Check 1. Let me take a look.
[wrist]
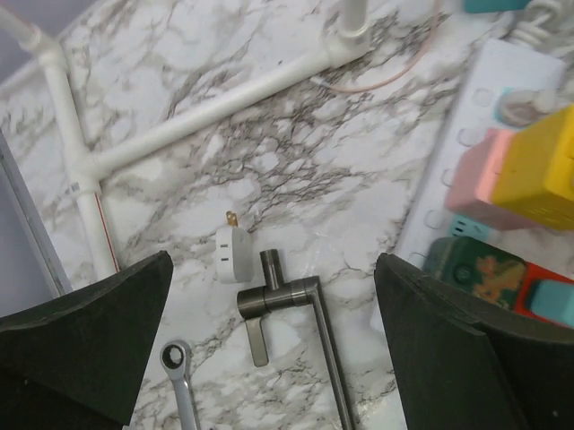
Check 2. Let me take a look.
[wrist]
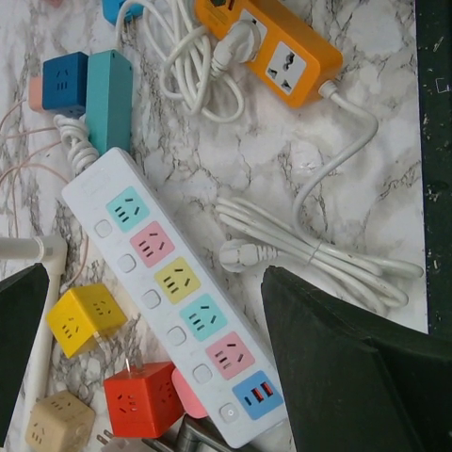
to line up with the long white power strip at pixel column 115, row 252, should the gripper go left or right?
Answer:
left
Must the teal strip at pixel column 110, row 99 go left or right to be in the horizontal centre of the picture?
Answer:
right
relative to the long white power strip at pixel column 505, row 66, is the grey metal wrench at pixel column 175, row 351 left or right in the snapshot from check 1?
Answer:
left
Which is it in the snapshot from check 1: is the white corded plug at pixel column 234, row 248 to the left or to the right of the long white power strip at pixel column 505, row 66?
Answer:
left
